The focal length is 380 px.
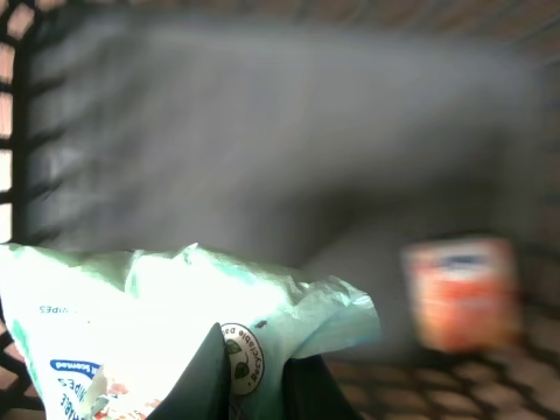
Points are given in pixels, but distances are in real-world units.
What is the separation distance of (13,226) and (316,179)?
212 mm

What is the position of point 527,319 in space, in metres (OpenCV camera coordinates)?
(0.169, 0.075, 0.272)

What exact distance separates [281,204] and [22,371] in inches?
7.75

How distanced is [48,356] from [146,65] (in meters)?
0.209

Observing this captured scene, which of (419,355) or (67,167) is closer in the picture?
(67,167)

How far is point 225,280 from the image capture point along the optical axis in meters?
0.089

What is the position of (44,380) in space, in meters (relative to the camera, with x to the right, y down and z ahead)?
(-0.066, 0.048, 0.101)

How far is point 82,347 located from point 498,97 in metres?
0.293

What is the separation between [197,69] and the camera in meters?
0.257

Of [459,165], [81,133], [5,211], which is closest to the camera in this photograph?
[5,211]

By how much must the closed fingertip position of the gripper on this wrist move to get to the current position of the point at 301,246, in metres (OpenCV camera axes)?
(0.024, -0.007, 0.183)

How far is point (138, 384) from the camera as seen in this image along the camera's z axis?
0.311 feet

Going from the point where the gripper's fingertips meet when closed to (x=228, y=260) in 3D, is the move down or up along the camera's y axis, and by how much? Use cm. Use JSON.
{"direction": "up", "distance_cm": 2.1}

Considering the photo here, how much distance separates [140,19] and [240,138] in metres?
0.103

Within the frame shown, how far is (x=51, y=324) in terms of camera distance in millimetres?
99

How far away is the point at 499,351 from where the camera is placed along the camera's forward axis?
0.900ft

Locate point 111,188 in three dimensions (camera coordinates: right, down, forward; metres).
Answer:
(-0.121, -0.016, 0.263)

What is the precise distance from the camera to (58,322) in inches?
3.88

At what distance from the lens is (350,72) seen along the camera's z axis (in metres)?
0.266

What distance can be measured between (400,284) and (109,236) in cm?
21.6

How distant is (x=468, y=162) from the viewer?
0.279m

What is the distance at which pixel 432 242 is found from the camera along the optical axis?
281mm

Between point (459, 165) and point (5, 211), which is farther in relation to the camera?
point (459, 165)

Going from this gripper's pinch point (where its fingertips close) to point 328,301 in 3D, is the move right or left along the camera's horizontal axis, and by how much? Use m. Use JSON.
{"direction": "right", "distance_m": 0.019}

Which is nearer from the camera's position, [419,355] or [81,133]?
[81,133]

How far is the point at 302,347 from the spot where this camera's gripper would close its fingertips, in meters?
0.023

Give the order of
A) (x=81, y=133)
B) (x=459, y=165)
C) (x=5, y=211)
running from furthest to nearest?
(x=459, y=165) > (x=81, y=133) > (x=5, y=211)
